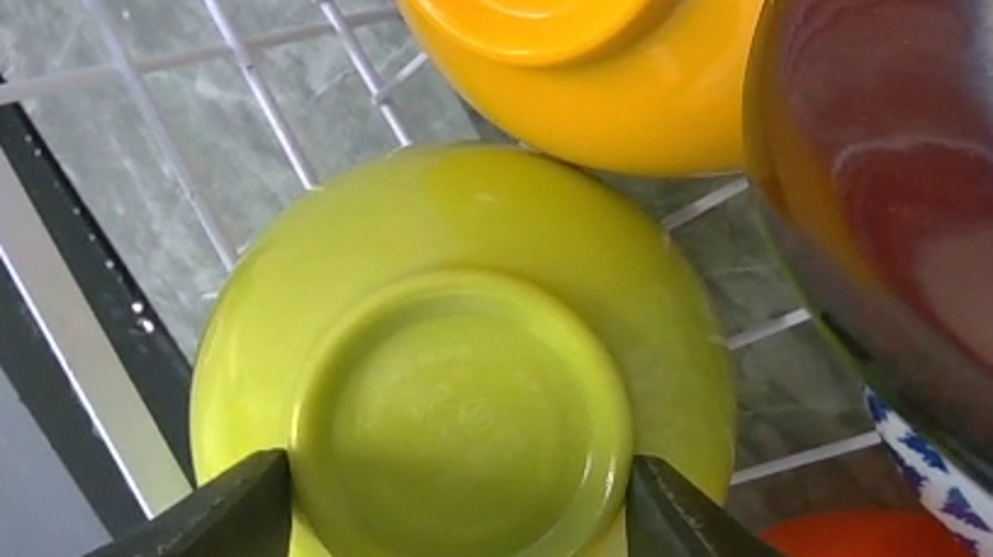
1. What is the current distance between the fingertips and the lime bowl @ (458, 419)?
Estimated at 0.5 in.
